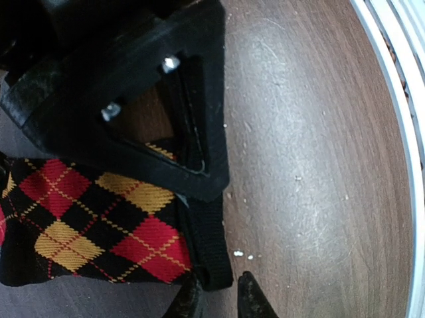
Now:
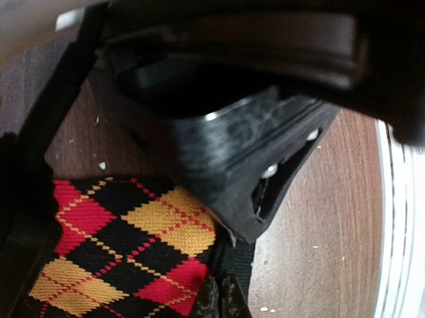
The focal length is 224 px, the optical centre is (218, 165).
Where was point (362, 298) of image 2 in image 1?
[391, 257]
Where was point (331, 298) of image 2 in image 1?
[338, 252]
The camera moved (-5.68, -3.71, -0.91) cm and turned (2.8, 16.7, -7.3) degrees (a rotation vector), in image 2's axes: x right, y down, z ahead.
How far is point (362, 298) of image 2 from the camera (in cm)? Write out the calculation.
In image 1: (391, 257)
Lens distortion: too large to triangulate
Estimated depth ~ 14.9 cm
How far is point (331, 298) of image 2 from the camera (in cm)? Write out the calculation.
In image 1: (338, 252)
Lens distortion: too large to triangulate
Estimated depth ~ 13.6 cm
